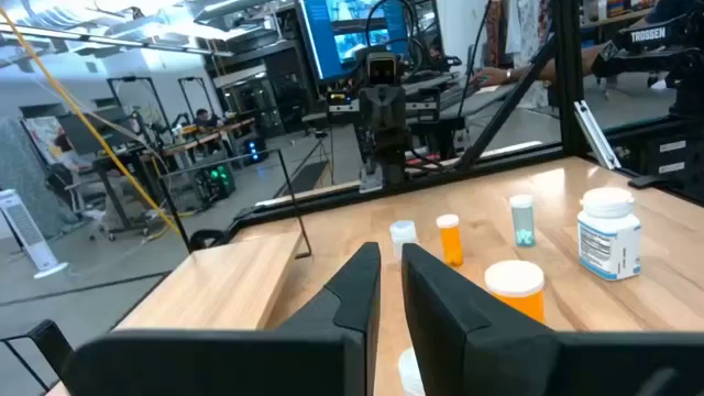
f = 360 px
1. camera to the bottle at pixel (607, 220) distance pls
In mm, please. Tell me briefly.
337 millimeters from the camera.
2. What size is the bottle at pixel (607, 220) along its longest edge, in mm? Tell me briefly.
My estimate is 91 millimeters.
